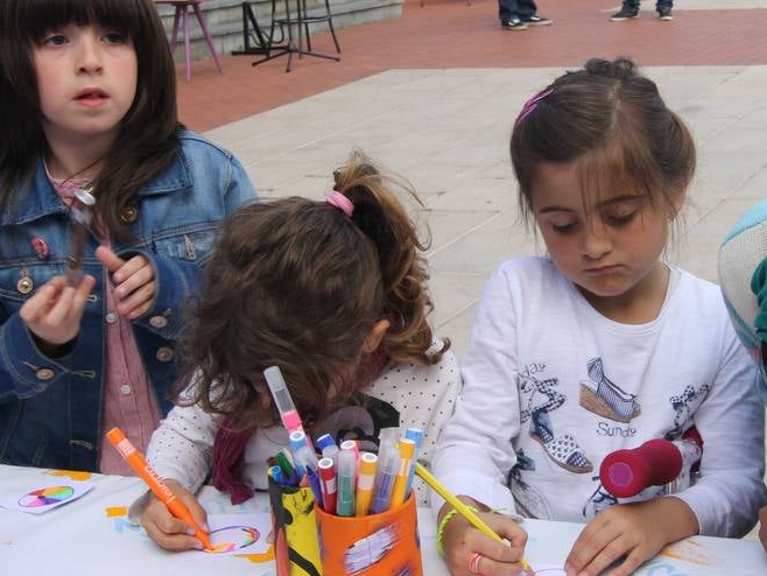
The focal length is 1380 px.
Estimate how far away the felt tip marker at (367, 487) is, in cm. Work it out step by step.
Edge pixels: (369, 451), (362, 515)
True size parallel to the image plane ≈ 7.3 cm
Size in pixels = sqrt((369 - 362)^2 + (515 - 451)^2) = 64 px
Depth = focal length * true size / size in pixels = 1380 * 7.3 / 64 = 157.4 cm
